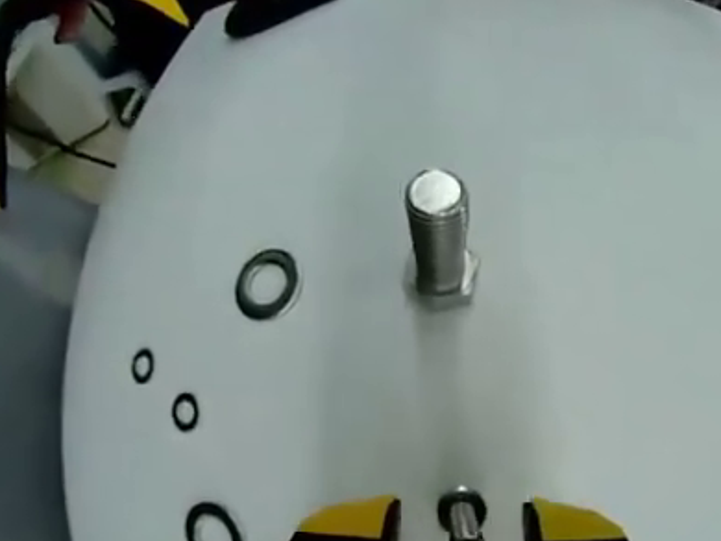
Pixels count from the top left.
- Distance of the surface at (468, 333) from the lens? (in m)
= 0.157
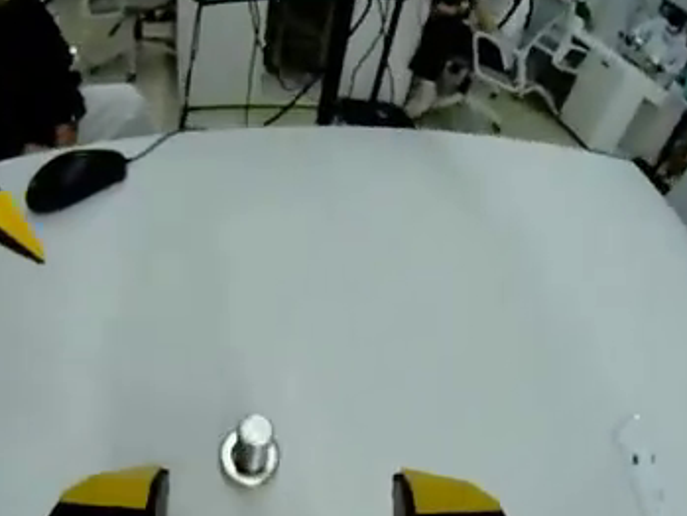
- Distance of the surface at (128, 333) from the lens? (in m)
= 0.268
